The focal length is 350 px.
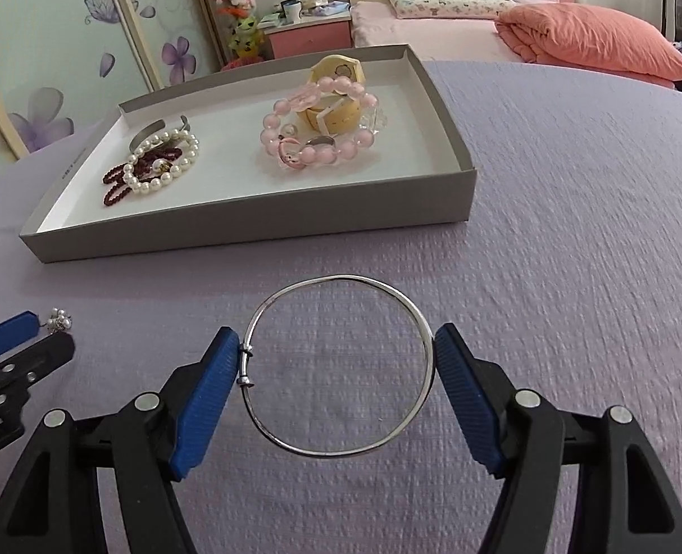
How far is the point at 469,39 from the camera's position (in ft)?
3.54

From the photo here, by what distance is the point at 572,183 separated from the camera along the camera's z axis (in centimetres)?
18.6

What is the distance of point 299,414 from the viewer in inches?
5.30

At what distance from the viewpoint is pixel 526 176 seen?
0.639ft

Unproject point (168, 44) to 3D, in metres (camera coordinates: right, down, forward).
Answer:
(-0.853, -1.111, 1.255)

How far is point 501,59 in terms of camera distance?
3.158 ft

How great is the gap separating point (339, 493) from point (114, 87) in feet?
4.80

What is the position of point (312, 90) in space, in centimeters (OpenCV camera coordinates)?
(-2.1, -13.5, 22.6)

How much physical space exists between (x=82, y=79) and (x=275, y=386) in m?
1.30

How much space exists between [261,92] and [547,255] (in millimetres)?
289

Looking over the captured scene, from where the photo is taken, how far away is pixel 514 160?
0.20 meters

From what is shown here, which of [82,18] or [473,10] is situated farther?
[473,10]

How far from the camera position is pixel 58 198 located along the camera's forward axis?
0.23 meters

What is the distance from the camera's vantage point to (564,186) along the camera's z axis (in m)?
0.19

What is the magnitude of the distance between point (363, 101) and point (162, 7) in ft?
5.70

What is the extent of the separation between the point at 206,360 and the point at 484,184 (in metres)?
0.18

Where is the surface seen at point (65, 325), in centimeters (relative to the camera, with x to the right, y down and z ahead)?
(-17.7, 3.7, 17.1)

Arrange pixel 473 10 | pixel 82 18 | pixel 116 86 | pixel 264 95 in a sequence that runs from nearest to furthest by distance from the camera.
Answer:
pixel 264 95 → pixel 82 18 → pixel 116 86 → pixel 473 10

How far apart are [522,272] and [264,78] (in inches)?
11.38

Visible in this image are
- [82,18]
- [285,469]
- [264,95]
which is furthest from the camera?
[82,18]

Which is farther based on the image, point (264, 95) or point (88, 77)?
point (88, 77)

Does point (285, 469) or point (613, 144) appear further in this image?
point (613, 144)

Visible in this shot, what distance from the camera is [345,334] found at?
0.503 feet
